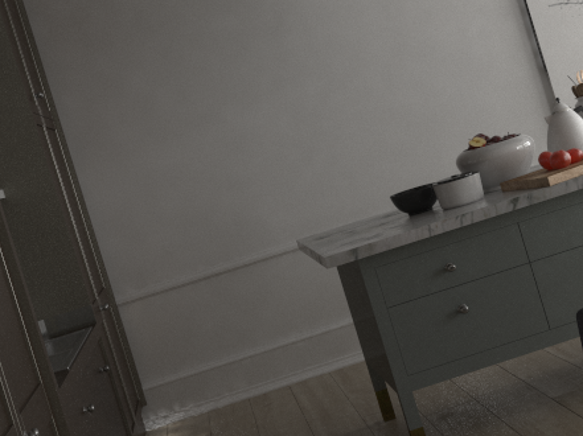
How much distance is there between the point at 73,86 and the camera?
5377 millimetres

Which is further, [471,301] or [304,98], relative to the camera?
[304,98]

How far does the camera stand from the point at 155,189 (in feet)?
17.8

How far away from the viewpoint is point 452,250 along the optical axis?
3.67 meters

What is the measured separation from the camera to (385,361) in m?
3.75

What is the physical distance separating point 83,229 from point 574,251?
241 centimetres

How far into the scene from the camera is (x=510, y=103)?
557cm

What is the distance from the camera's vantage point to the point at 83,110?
17.7 feet

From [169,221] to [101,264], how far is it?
373mm

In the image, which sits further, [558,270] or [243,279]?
[243,279]

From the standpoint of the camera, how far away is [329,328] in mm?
5516

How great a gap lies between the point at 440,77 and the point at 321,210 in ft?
2.78

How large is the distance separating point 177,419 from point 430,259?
2.16 metres

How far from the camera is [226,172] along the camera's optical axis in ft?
17.9

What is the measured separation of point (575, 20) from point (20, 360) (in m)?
3.61

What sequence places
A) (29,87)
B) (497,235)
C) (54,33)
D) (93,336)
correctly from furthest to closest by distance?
(54,33) > (29,87) > (93,336) > (497,235)

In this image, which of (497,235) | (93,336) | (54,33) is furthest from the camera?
(54,33)

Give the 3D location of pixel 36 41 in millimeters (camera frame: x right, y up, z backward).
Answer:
(-1175, 812, -5352)

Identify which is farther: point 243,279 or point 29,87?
point 243,279

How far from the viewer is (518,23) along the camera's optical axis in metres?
5.56

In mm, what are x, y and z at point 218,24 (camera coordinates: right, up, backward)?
(-339, 903, -5427)

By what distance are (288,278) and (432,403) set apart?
1.30 m

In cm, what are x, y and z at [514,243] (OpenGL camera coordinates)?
(70, -8, -369)
